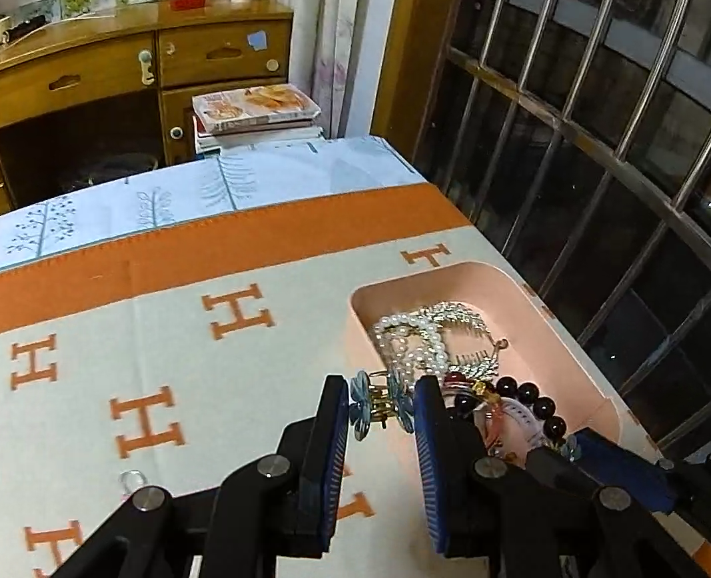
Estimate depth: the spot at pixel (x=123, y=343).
27 cm
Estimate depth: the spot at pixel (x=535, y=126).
62 cm
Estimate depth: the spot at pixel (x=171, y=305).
30 cm
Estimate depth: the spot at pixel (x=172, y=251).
33 cm
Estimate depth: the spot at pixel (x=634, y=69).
42 cm
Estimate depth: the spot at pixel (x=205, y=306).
30 cm
